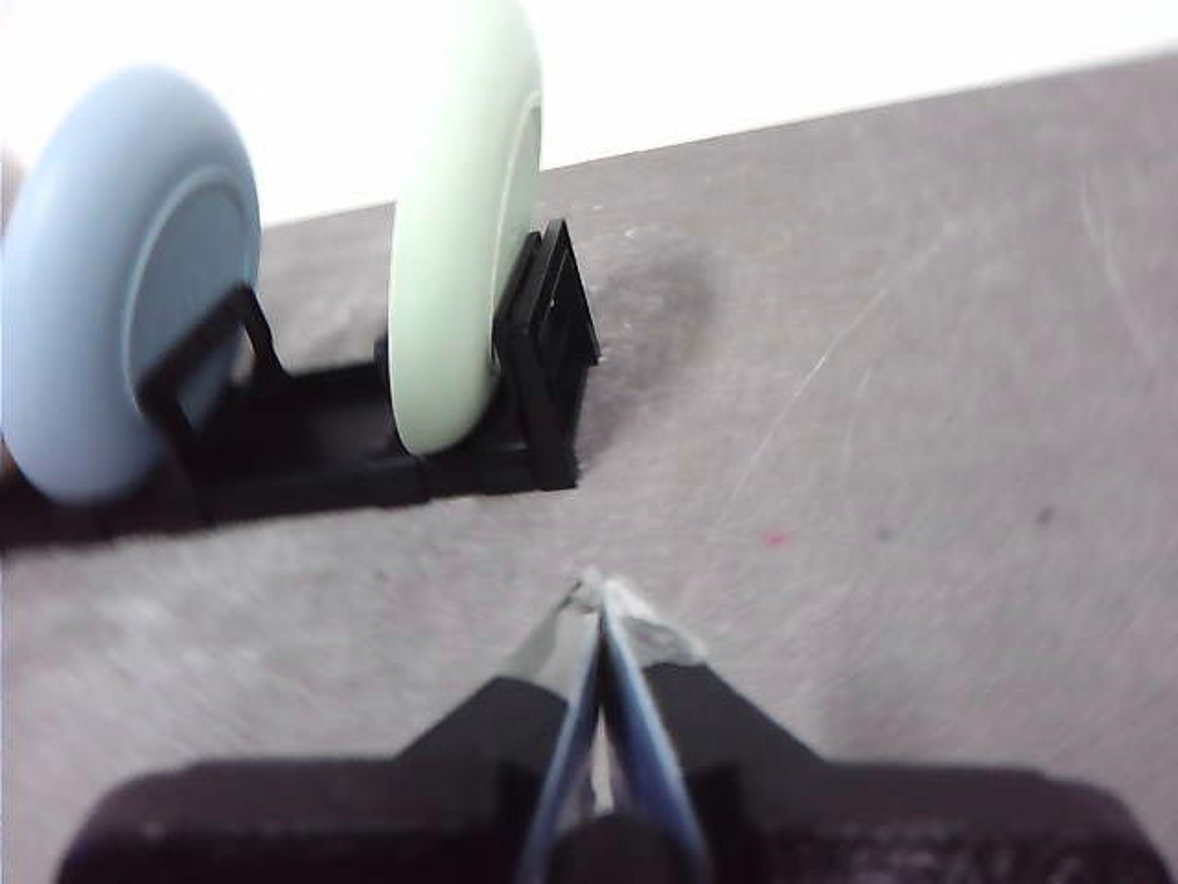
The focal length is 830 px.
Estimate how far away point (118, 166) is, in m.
0.309
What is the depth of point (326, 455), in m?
0.414
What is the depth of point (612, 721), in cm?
11.2
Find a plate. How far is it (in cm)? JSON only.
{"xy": [133, 231], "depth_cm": 31.9}
